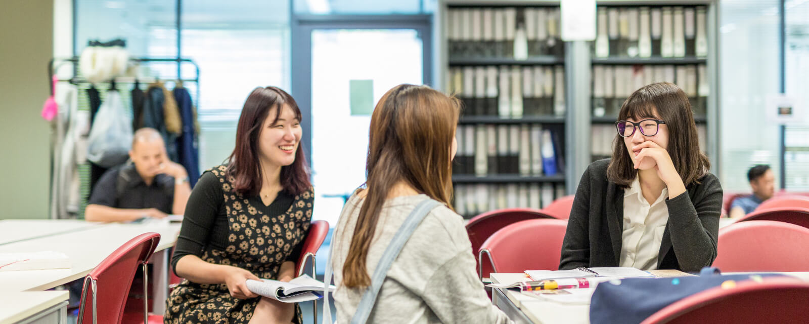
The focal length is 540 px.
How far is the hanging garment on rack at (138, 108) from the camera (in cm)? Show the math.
Edge pixels: (136, 80), (139, 128)
Real span across the view: about 38.7 cm
Span in the image = sqrt((139 - 136)^2 + (128 - 80)^2) = 48 px
Depth = focal length * real span / span in the image = 540 * 38.7 / 48 = 435.4 cm
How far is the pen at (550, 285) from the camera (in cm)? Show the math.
Edge pixels: (520, 286), (589, 282)
Real span across the view: about 16.6 cm
Span in the image = sqrt((589 - 520)^2 + (286 - 282)^2) = 69 px
Depth = focal length * real span / span in the image = 540 * 16.6 / 69 = 129.9 cm
